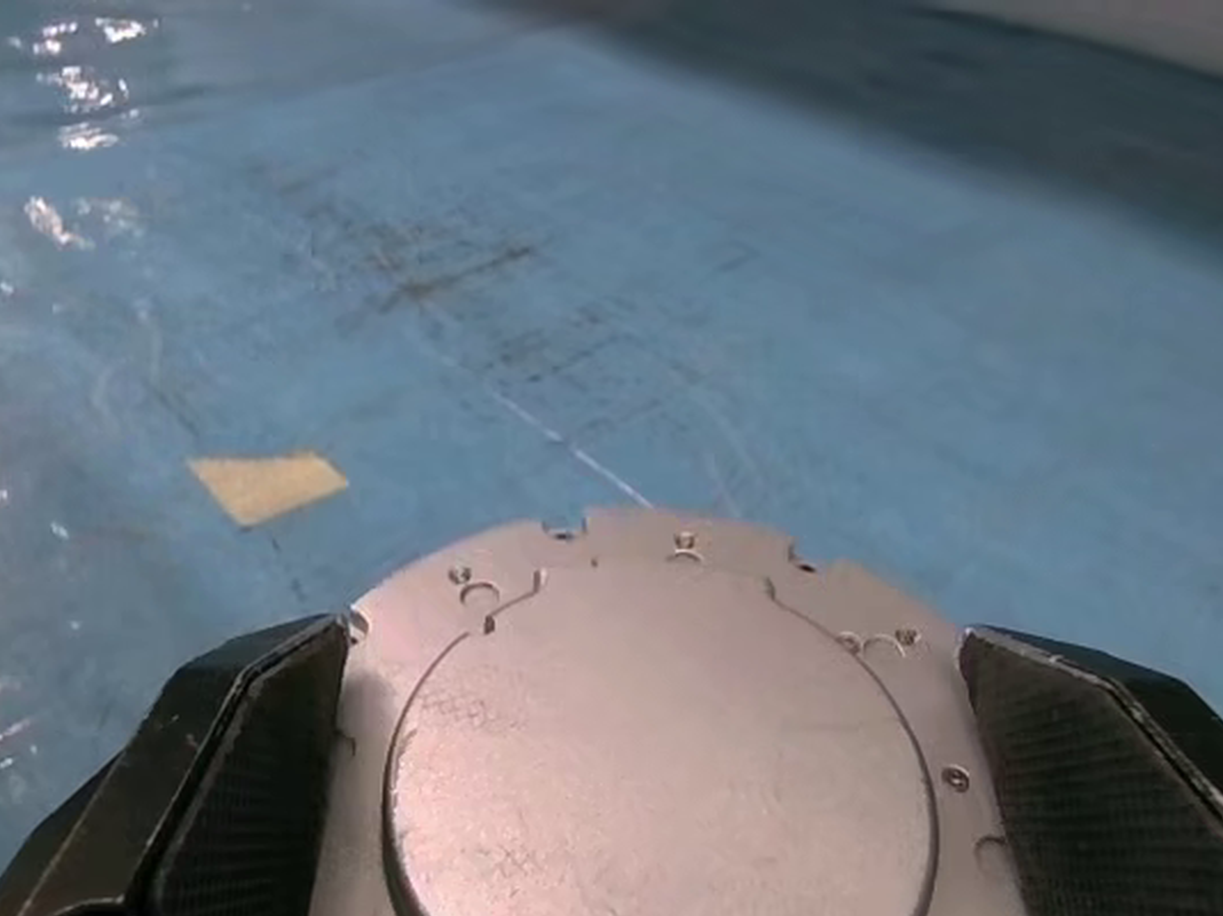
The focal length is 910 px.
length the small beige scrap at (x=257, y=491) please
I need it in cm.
2.8 centimetres.
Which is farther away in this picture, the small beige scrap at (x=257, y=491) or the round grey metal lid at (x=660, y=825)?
The small beige scrap.
